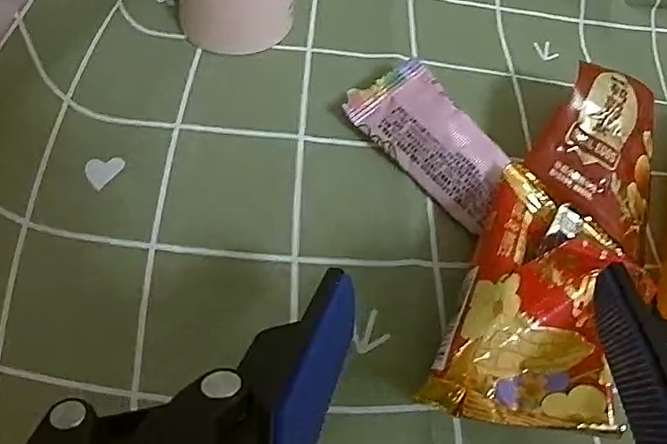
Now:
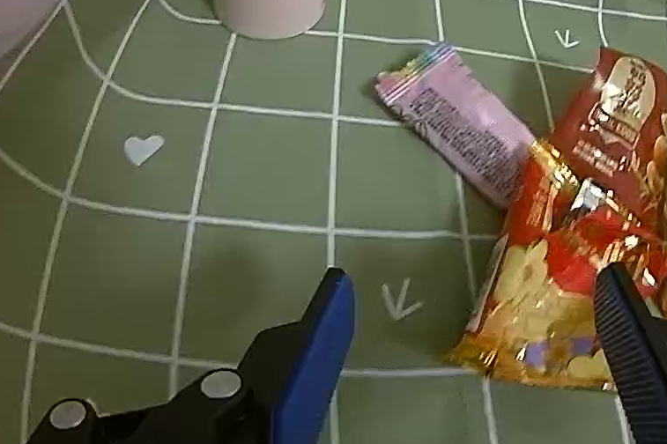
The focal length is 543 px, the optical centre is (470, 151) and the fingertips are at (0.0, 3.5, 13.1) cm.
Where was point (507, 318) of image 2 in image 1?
[476, 355]
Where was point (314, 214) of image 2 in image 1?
[278, 241]
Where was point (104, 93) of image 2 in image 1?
[64, 114]
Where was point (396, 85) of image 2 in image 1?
[364, 103]
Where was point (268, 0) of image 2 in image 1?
[233, 14]
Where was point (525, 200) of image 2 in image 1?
[497, 228]
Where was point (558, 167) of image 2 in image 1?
[533, 191]
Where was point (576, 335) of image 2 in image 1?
[551, 371]
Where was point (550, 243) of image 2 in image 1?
[522, 275]
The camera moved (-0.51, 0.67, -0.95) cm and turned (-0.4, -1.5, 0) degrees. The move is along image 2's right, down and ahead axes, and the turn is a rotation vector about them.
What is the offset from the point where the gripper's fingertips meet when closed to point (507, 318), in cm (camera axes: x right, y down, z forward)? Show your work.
Same point in image 1: (476, 355)
Lens distortion: too large to triangulate
Depth ≈ 14.7 cm
Right of the camera ≈ 1.0 cm
Down from the camera ≈ 4.7 cm
Offset = (right, down, depth) - fingertips = (1.0, 4.7, 14.7) - (0.0, 3.5, 13.1) = (1.0, 1.2, 1.6) cm
Would closing now pinch that exact spot? maybe
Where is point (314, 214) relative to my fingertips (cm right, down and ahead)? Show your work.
Same point in image 1: (278, 241)
Lens distortion: too large to triangulate
Depth ≈ 17.7 cm
Right of the camera ≈ -5.3 cm
Down from the camera ≈ 2.1 cm
Offset = (right, down, depth) - fingertips = (-5.3, 2.1, 17.7) - (0.0, 3.5, 13.1) = (-5.3, -1.4, 4.6) cm
Would closing now pinch that exact spot? no
